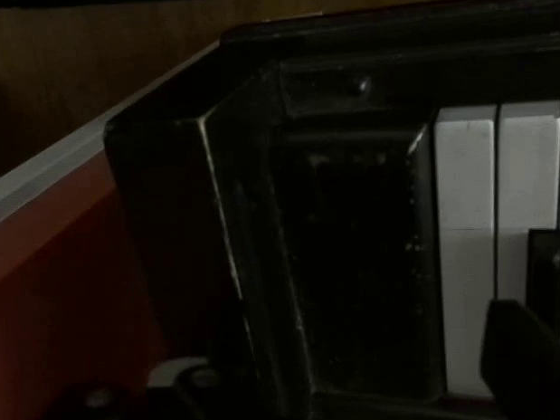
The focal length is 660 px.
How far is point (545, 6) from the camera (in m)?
0.27
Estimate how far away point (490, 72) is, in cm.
25.9
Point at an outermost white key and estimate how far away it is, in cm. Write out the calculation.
Location: (462, 131)
Endpoints: (440, 251), (494, 251)
Span in the image = 494 − 440 = 54 px
Actual span ≈ 2.2 cm
Distance = focal length × actual span / span in the image = 660 × 2.2 / 54 = 26.9 cm
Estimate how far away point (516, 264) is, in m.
0.28
